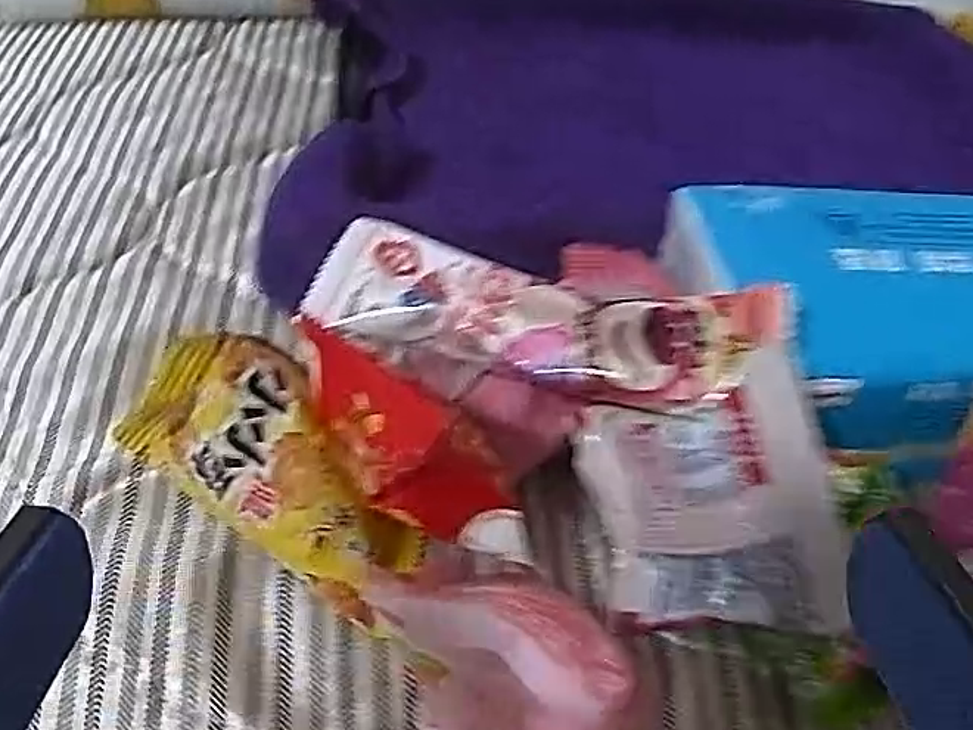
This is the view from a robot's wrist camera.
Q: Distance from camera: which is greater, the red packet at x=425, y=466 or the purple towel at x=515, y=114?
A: the purple towel
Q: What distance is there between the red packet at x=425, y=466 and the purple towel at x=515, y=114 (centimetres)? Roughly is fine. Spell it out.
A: twenty-three centimetres
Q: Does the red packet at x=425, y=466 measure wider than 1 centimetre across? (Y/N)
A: Y
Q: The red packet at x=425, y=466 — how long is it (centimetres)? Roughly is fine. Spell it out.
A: five centimetres
